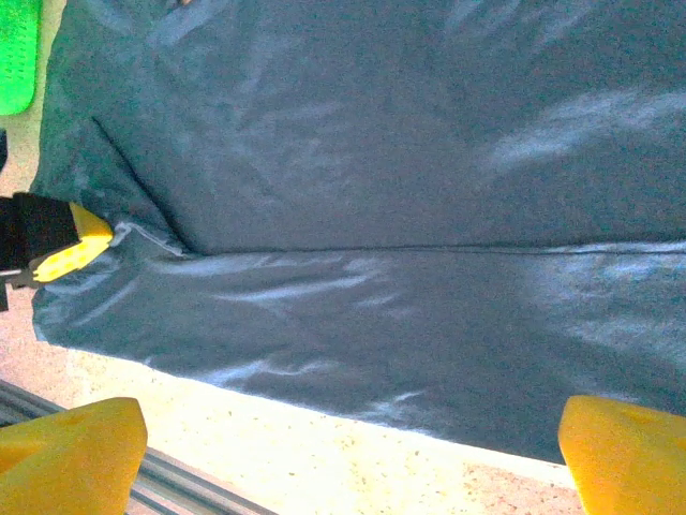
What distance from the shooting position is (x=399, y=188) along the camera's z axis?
0.893ft

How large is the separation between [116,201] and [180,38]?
158mm

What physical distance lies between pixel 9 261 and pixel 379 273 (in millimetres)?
255

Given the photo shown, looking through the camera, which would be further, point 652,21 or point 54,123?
point 54,123

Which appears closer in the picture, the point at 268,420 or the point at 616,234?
the point at 616,234

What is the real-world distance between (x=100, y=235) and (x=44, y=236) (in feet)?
0.133

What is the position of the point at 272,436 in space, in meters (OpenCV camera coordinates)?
(-0.057, 0.139, 0.334)

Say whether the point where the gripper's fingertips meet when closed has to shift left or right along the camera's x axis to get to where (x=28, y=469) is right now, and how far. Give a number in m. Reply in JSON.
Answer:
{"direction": "left", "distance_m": 0.050}

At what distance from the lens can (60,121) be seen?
1.491 ft

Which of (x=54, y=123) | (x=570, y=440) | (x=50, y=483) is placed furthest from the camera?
(x=54, y=123)

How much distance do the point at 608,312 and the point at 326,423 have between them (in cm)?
19.9

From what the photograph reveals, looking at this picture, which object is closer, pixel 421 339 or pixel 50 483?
pixel 50 483

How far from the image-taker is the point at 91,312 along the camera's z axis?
0.443m

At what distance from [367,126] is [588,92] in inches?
5.09

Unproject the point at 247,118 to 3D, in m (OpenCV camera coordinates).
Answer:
(-0.077, -0.113, 0.330)

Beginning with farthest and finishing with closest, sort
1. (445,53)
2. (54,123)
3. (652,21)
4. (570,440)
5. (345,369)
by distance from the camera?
1. (54,123)
2. (345,369)
3. (445,53)
4. (652,21)
5. (570,440)

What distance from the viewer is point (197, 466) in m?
0.378

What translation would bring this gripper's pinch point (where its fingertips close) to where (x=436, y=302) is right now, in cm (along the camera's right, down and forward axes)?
(5.6, -0.9, 17.1)

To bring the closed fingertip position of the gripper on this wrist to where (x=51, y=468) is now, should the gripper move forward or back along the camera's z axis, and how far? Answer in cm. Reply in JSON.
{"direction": "back", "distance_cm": 2.6}

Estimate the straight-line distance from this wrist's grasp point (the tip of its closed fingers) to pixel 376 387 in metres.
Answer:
0.202

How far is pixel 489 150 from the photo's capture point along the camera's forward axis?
0.245 m

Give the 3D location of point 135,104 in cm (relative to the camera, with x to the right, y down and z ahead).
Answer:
(-19.8, -14.9, 39.3)

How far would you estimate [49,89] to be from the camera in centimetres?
46.1

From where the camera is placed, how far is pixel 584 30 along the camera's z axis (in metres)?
0.219

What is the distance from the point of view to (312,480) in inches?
12.49

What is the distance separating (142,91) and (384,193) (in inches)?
10.55

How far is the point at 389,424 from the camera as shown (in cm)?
28.4
